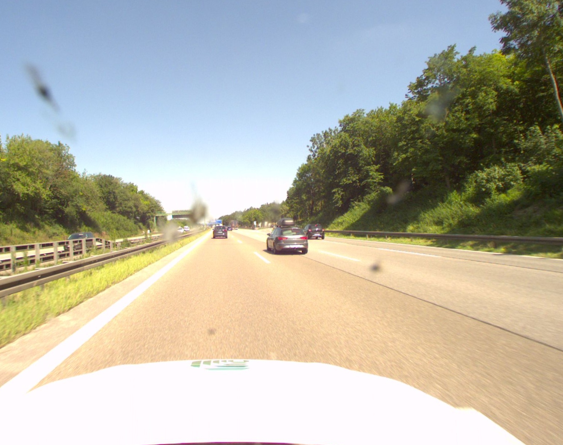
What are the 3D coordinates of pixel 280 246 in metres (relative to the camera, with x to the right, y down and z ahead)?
(-0.21, 1.15, 17.44)

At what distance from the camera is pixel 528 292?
8.47 metres

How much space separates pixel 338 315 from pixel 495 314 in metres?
2.45

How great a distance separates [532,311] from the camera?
6.70 metres

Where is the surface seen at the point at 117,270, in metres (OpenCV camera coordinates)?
(-4.71, 1.36, 9.55)

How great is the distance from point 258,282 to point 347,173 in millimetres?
53959

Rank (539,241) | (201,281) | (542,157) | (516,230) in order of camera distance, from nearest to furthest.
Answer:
(201,281) < (539,241) < (516,230) < (542,157)

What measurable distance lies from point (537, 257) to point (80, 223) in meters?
73.6

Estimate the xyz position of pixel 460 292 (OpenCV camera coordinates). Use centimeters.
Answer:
(362, 145, 837)

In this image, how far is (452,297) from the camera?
7769 mm

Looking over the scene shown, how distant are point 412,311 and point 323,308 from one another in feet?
4.65

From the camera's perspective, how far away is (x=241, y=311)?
6283mm

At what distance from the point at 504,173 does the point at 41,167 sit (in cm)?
5605

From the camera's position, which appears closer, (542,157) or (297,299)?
(297,299)

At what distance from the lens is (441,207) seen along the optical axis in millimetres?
33484

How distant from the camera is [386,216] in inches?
1703

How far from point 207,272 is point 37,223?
53807 millimetres

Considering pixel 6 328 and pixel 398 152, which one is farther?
pixel 398 152

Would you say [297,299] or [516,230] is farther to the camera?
[516,230]

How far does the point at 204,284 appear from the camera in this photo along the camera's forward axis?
8.98m

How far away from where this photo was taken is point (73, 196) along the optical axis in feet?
207

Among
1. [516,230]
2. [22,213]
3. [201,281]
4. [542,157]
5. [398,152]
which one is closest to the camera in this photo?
[201,281]

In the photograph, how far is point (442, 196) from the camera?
36924 millimetres
